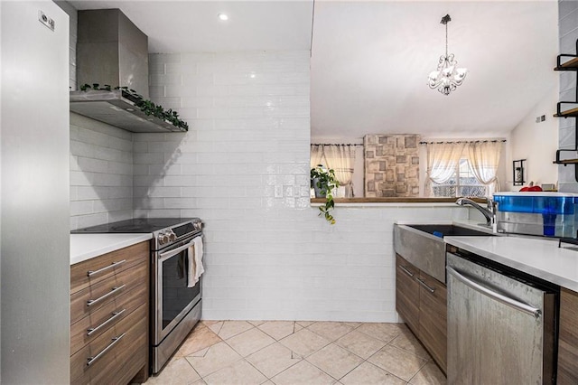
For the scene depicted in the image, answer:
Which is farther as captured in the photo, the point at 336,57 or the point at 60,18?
the point at 336,57

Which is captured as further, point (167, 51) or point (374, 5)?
point (374, 5)

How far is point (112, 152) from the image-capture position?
2334 mm

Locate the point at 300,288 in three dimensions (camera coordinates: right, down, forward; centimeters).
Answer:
(10, 88, 256)

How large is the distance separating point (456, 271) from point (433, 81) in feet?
12.7

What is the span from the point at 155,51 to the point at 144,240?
1.84 metres

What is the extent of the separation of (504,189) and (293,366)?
8.37 metres

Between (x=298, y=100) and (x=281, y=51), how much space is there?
47cm

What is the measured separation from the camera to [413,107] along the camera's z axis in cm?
637

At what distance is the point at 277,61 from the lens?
257 centimetres

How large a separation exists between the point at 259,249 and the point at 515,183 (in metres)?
7.83

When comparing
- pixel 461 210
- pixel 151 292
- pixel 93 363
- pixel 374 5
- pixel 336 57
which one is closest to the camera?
pixel 93 363

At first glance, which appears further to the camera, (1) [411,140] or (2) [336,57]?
(1) [411,140]

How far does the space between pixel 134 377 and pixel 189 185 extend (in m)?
1.48

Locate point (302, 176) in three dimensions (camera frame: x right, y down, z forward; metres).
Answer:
(0.12, -0.14, 2.56)

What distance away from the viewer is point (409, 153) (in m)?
7.52

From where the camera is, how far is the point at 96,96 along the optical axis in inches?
66.5

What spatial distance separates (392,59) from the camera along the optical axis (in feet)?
16.1

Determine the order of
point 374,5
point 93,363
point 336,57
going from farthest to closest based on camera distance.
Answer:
point 336,57, point 374,5, point 93,363

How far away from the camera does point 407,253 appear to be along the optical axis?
2162 mm

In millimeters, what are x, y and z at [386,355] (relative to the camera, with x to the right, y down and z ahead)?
(685, 1150, 1987)

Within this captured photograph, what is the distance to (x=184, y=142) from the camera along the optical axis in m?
2.59

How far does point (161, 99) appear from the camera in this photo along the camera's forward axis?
2.61 m
